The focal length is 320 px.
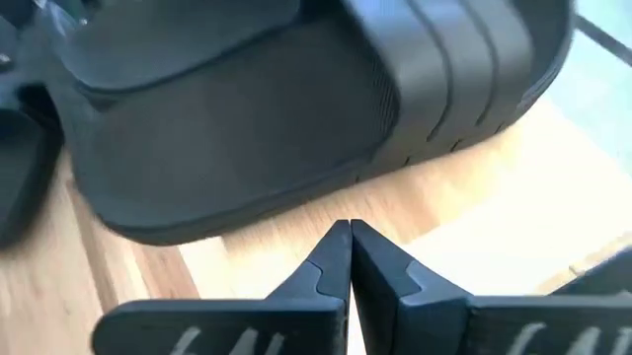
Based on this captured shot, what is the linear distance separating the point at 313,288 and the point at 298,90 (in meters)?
0.135

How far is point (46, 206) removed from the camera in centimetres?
34.9

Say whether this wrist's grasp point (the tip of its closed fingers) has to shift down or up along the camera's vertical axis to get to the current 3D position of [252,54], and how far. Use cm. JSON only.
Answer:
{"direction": "up", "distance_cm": 9.0}

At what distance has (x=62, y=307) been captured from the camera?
1.002 ft

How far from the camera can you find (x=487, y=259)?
28.9 cm

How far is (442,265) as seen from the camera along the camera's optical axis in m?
0.291

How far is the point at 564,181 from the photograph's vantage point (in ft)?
1.021

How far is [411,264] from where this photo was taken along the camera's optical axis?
0.072 m

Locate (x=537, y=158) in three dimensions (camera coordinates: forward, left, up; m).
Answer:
(0.324, -0.222, 0.021)

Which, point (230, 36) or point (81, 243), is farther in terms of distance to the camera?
point (81, 243)

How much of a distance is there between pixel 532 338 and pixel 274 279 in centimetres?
28.4

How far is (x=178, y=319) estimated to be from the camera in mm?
35

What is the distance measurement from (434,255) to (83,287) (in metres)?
0.341

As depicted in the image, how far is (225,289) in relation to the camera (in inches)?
11.80

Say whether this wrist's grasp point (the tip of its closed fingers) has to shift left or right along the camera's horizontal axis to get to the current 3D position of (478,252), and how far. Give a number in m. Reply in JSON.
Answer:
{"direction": "right", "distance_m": 0.135}

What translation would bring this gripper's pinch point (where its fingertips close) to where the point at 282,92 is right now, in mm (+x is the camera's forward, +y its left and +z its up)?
(66, 31, 66)

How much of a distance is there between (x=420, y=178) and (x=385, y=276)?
0.903 feet

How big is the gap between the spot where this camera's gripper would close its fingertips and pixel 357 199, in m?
0.217

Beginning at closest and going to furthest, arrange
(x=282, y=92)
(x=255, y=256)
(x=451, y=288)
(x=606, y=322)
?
(x=606, y=322)
(x=451, y=288)
(x=282, y=92)
(x=255, y=256)

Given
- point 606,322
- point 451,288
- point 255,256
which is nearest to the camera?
point 606,322

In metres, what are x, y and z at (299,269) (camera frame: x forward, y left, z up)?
(0.069, 0.005, -0.020)

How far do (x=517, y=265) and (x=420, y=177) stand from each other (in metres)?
0.118

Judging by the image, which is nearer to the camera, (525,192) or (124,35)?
(124,35)

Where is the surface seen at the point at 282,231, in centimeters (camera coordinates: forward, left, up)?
(31.8, 3.7, -5.3)

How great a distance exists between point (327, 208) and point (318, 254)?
9.72 inches

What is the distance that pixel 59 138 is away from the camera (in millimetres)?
369
